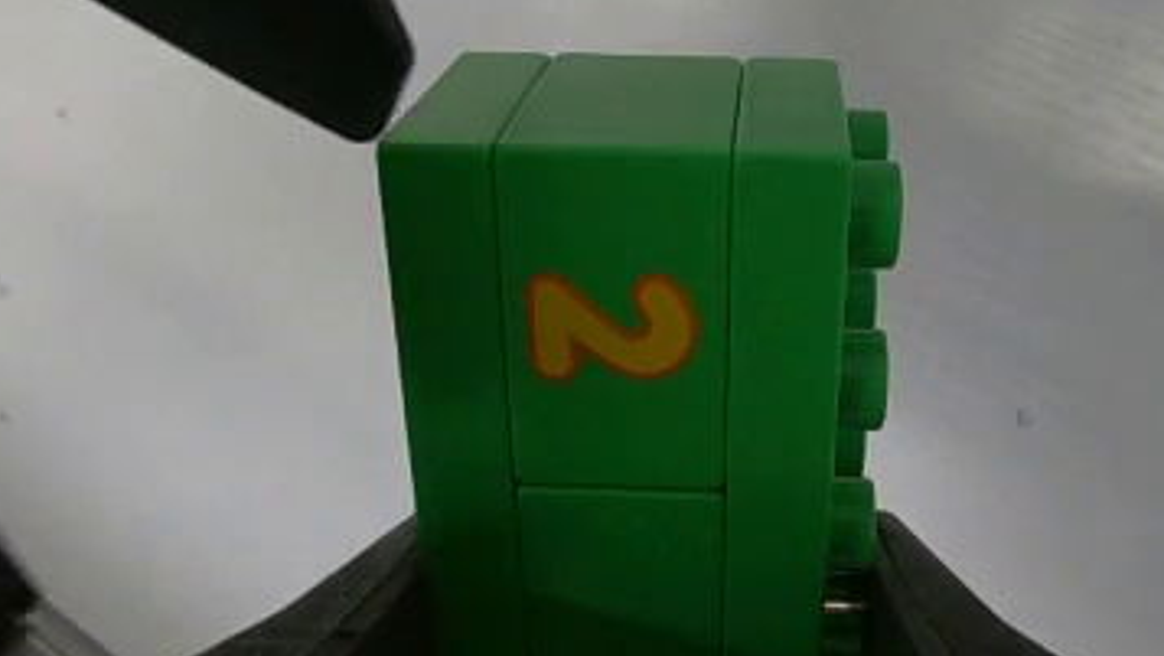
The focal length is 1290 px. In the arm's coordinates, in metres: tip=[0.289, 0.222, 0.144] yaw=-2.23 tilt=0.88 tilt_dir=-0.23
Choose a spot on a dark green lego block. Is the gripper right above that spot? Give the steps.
Dark green lego block: pixel (624, 566)
Spot straight below the gripper: (656, 533)
Offset right in the picture ≈ 0.011 m (as if seen from straight overhead; perspective puts the point's pixel left of the landing spot)
Offset up in the picture ≈ 0.004 m
Picture right, in the arm's axes = (cos(yaw), sin(yaw)) = (cos(-2.23), sin(-2.23)) = (-0.612, -0.790)
Picture up, in the arm's axes = (-sin(yaw), cos(yaw)) = (0.790, -0.612)
Move = offset right × picture right + offset up × picture up = 0.011 × (-0.612, -0.790) + 0.004 × (0.790, -0.612) = (-0.004, -0.011) m
New position = tip + move = (0.289, 0.222) + (-0.004, -0.011) = (0.285, 0.211) m
Distance to move = √((-0.004)² + (-0.011)²) = 0.012 m
Lined up (within 0.02 m)? 0.012 < 0.02, so yes
